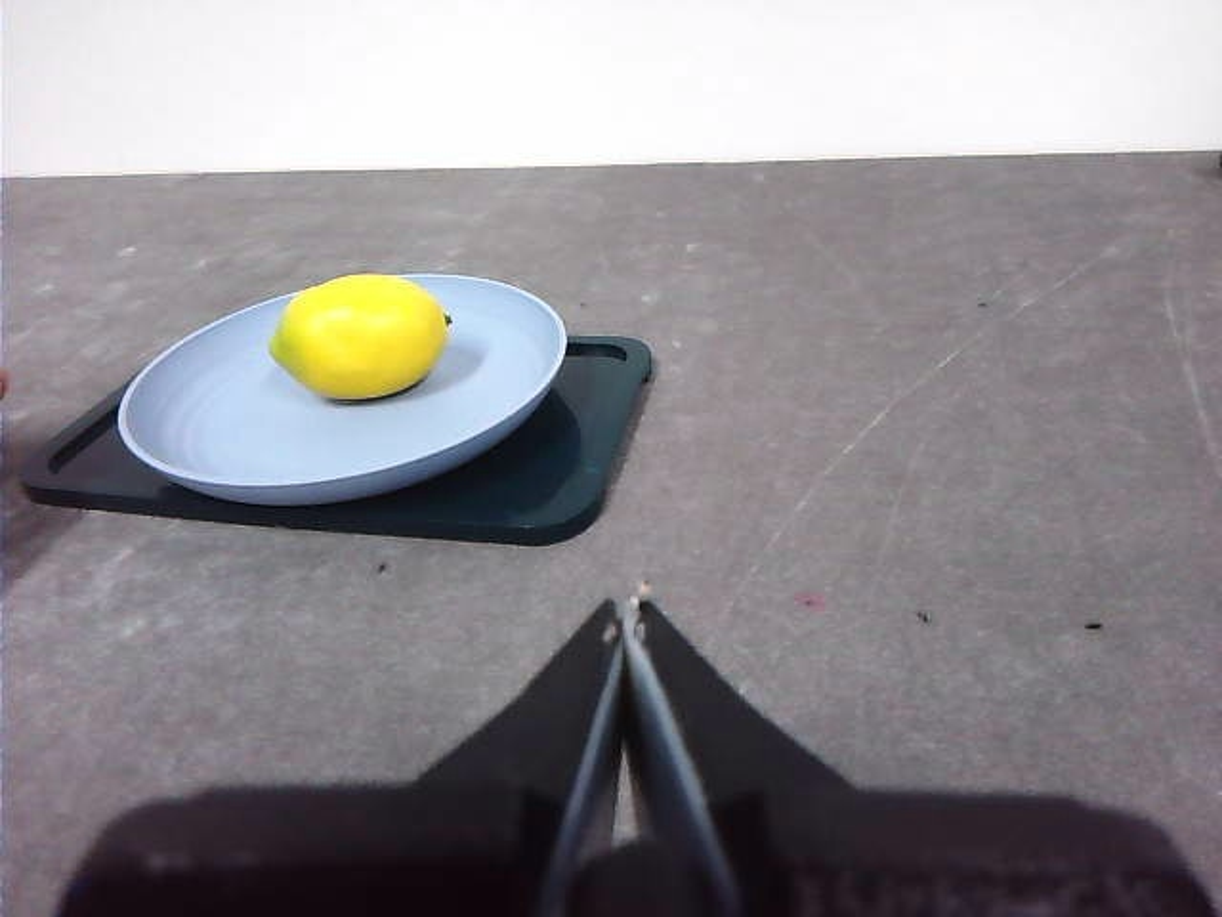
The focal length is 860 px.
From the yellow lemon @ (359, 335), how far is the blue plate @ (212, 423)? Give it in cm.
about 8.5 centimeters
Estimate the yellow lemon's real width, not how big it looks in the image. Give it in cm.
about 7.7 centimeters
